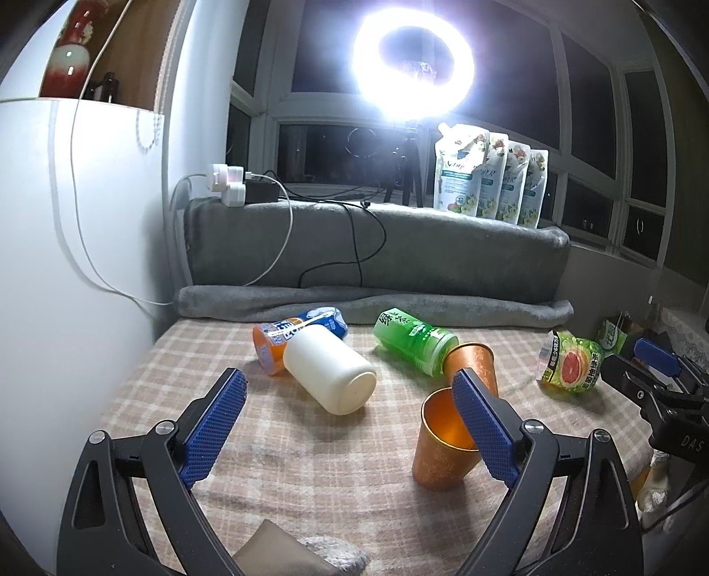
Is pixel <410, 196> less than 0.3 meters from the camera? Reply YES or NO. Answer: NO.
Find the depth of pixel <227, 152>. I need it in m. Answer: 0.836 meters from the camera.
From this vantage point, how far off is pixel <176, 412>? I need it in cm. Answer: Close to 24.6 centimeters.
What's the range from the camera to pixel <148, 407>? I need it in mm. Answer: I'd estimate 240 millimeters.
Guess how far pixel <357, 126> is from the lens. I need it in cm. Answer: About 104.1 centimeters from the camera.
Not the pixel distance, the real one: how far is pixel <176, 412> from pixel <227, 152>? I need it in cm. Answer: Around 92.2 centimeters.
